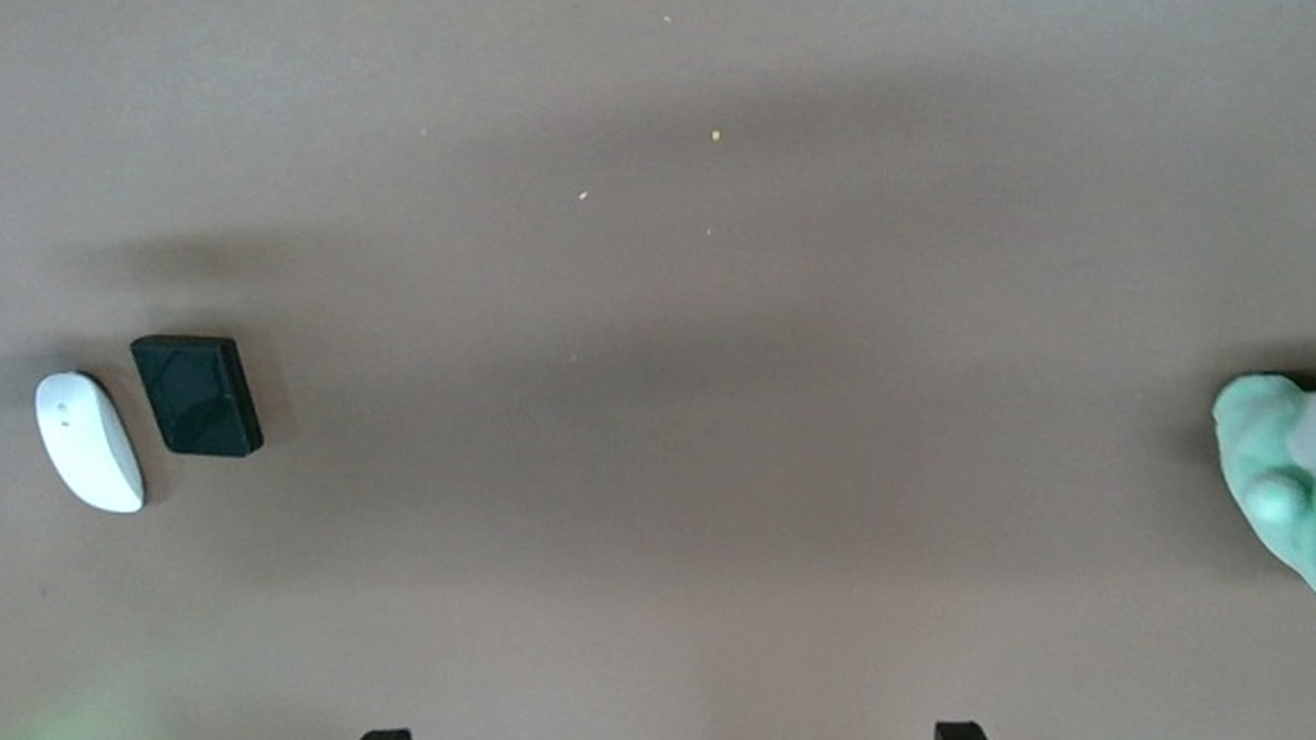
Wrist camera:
Q: Scanning sideways across the image, starting from which edge, left or right, would the phone turn up later?
A: right
Q: If the mouse must end up exactly halfway across the photo, which way does it travel, right or left?
A: right
Q: If the two vertical halves of the frame changed places, would the mouse be found to the right of the centre line?
A: yes
